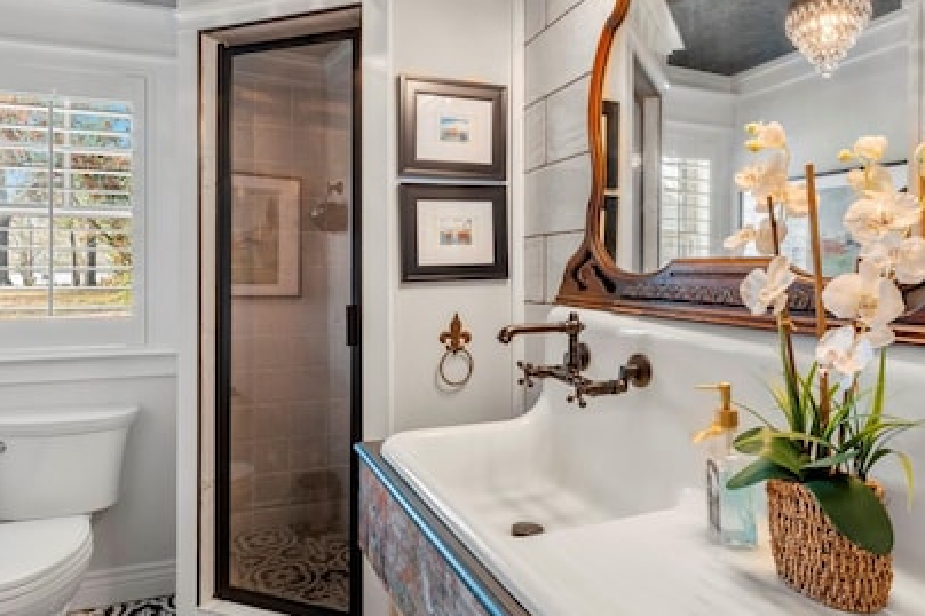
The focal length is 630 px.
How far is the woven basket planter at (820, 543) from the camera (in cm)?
73.1
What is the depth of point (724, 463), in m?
0.923
